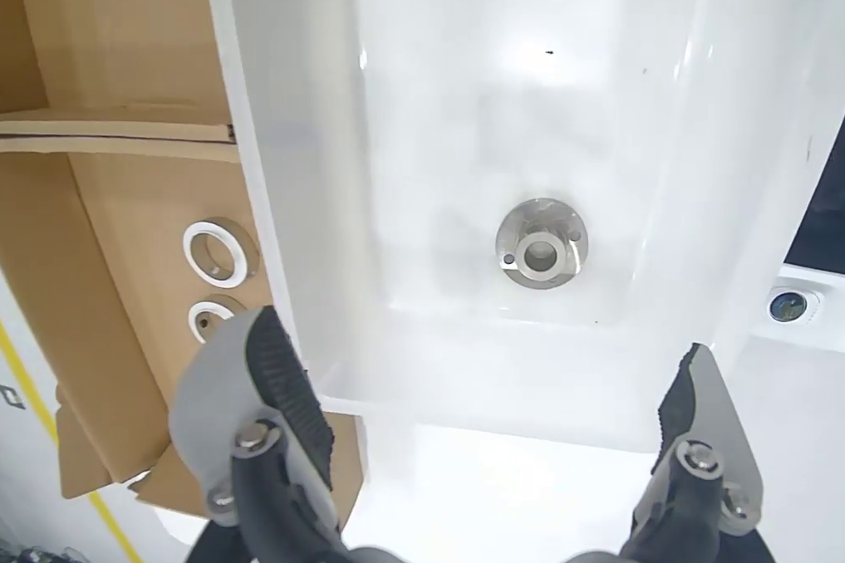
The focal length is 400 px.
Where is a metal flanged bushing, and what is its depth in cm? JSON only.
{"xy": [541, 242], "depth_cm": 23.1}
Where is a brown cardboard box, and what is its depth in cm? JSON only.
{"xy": [98, 136], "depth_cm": 18.9}
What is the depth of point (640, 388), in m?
0.285
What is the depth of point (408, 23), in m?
0.199
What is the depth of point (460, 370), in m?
0.301
